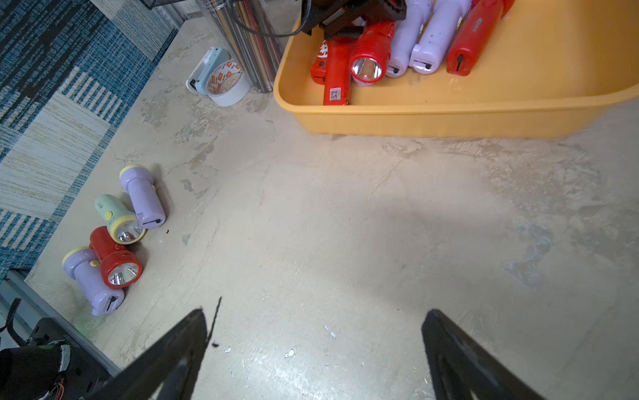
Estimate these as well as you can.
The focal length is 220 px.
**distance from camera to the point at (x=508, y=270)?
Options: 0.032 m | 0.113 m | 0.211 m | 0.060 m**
0.211 m

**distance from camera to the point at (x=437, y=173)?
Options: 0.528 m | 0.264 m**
0.264 m

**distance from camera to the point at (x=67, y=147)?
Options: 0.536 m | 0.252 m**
0.536 m

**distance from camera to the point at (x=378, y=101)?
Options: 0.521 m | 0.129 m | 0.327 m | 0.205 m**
0.327 m

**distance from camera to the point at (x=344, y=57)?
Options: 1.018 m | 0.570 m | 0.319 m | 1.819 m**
0.319 m

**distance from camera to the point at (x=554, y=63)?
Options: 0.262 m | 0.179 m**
0.262 m

